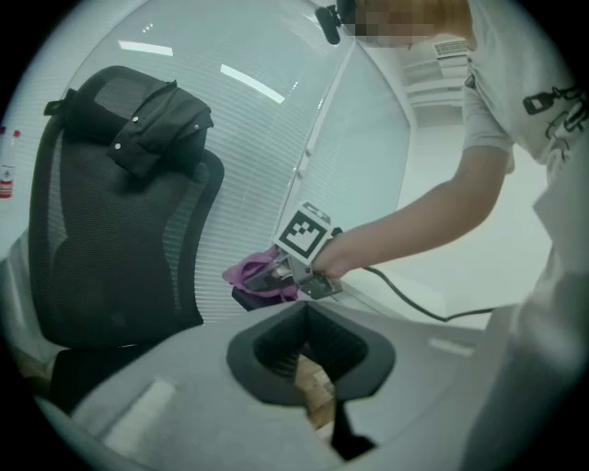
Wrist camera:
How far away from the viewer does the point at [214, 202] sit? -> 43.1 cm
Please report the distance between the lens and the point at [293, 273]. -> 20.3 cm
Taking depth into account, what's the distance between the point at [293, 273] and the point at [213, 171]? -> 39.1 cm
Could you estimate how much farther the point at [354, 205] is from the camera than the point at [325, 143]? -> 22.2 cm
Report the depth value at the point at [328, 126]. -> 59.0 cm
What's the distance from my viewpoint to the point at [171, 199]? -> 27.6 cm
Guess how far the point at [213, 171] is from the lens. -> 36.5 cm
What distance separates the point at [171, 199] from the point at [325, 143]? -> 66.9 cm
